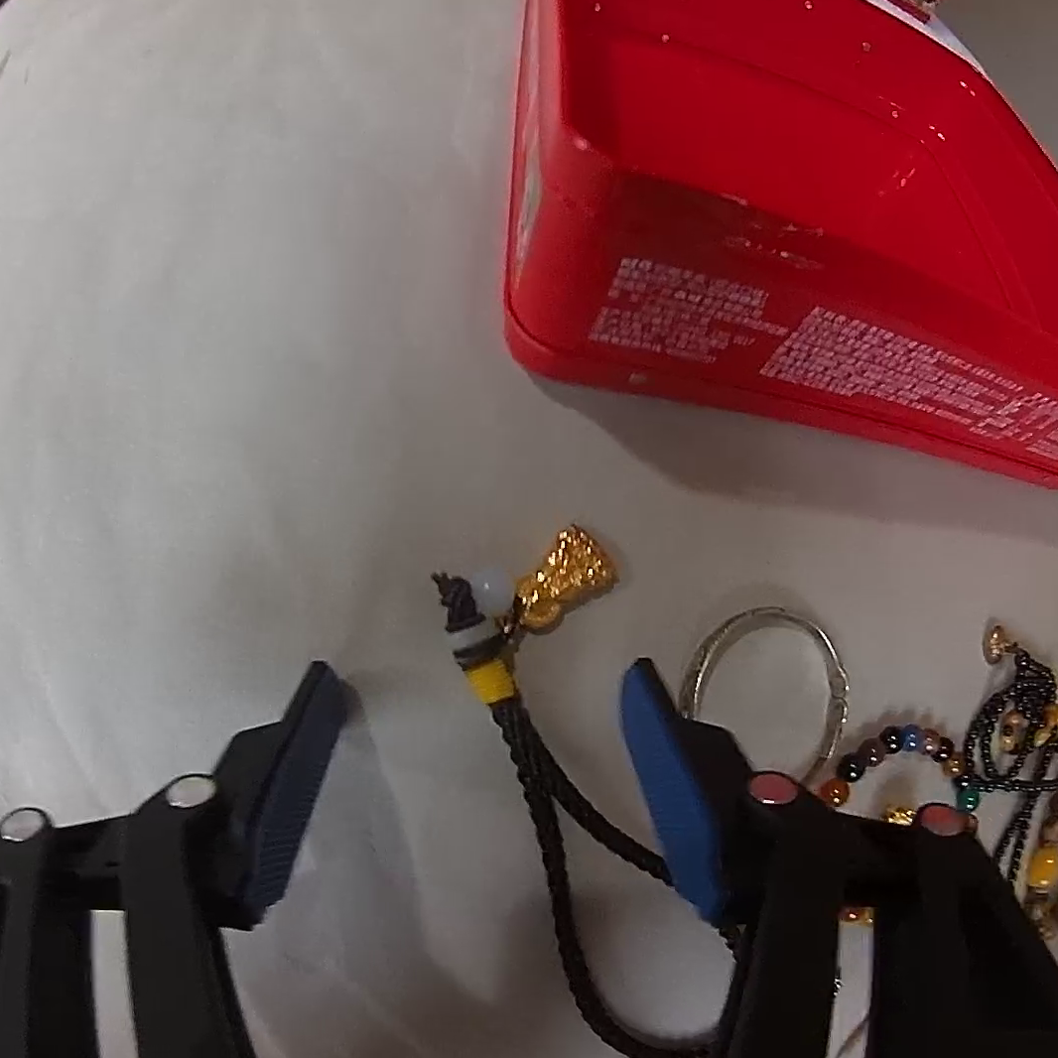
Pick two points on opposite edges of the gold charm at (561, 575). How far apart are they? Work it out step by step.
Actual span ~ 2.3 cm
Edge pixels: (520, 603), (602, 548)
Apparent span = sqrt((602 - 520)**2 + (603 - 548)**2) = 99 px
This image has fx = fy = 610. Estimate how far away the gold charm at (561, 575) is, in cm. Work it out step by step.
Depth = focal length * actual span / apparent span = 610 * 2.3 / 99 = 14.2 cm
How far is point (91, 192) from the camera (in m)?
0.16
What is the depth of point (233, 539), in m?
0.13
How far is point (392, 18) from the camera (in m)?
0.20
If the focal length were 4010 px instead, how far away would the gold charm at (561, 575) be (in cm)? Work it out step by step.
Depth = focal length * actual span / apparent span = 4010 * 2.3 / 99 = 93.2 cm
